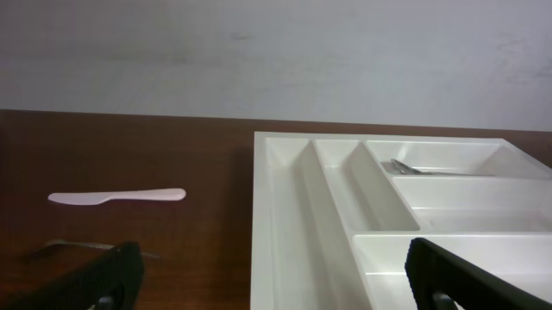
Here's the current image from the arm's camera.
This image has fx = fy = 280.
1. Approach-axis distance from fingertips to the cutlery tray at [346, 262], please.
Roughly 12 centimeters ahead of the tips.
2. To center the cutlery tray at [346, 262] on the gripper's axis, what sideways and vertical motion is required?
You'd move 7 centimeters right and 13 centimeters down.
